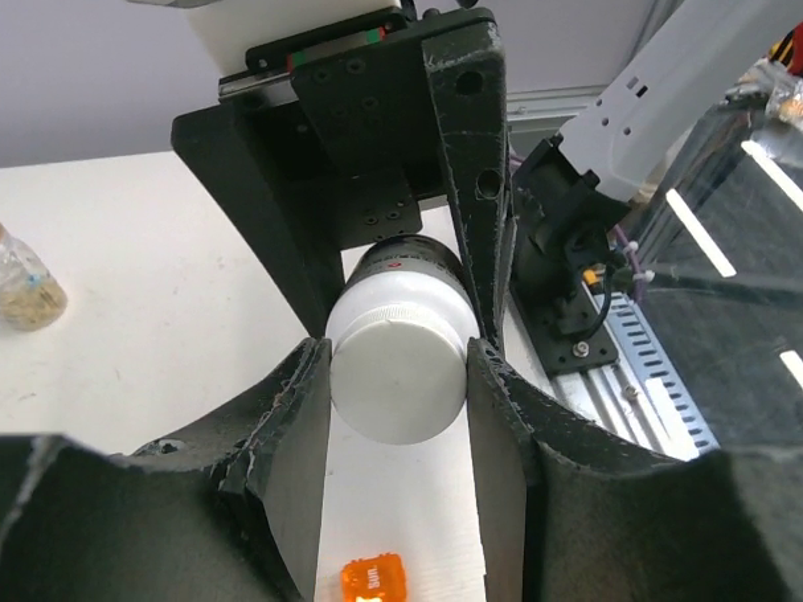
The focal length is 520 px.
Prompt: I need the approach-axis distance from the fingertips to the vial at (20,290). Tell me briefly.
Response: 18.1 cm along the approach axis.

Prompt: Is the vial at (20,290) sitting left or right of the fingertips? Answer in a sentence.
Response: I'd say left.

Prompt: Say the depth of the white bottle at (402,323). Tell me briefly.
Response: Around 13.8 cm.

